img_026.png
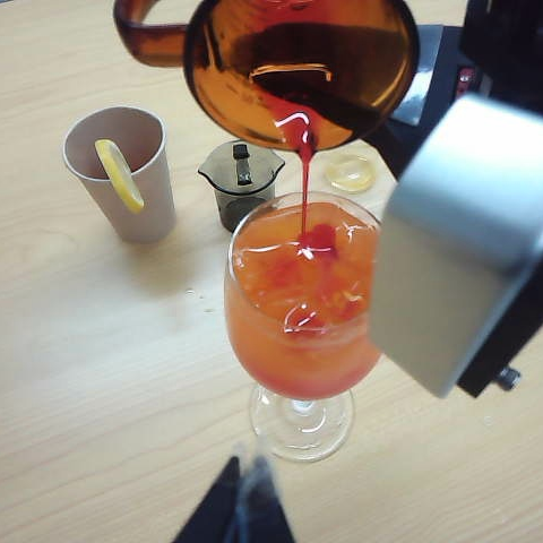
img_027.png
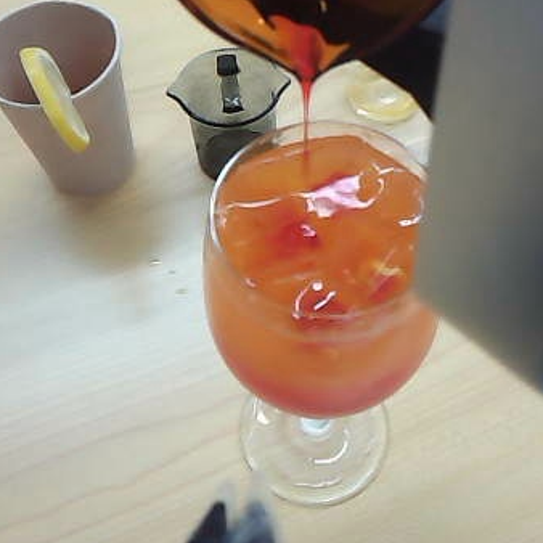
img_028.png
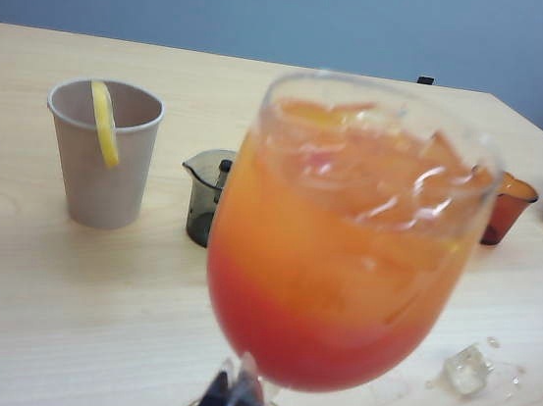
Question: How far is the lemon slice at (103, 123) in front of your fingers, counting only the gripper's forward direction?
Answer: Something like 17.9 cm.

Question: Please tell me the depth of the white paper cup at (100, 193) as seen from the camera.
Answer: I'd say 31.5 cm.

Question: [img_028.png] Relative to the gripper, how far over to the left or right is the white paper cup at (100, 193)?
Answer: Roughly 11.6 cm to the left for the white paper cup at (100, 193).

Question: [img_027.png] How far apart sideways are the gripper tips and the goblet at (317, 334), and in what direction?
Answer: Around 1.2 cm to the right.

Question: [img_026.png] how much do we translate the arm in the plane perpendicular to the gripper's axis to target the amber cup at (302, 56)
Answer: Needs 1.1 cm to the right and 6.2 cm up to point at the amber cup at (302, 56).

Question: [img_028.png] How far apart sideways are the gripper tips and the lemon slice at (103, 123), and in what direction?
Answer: Approximately 8.9 cm to the left.

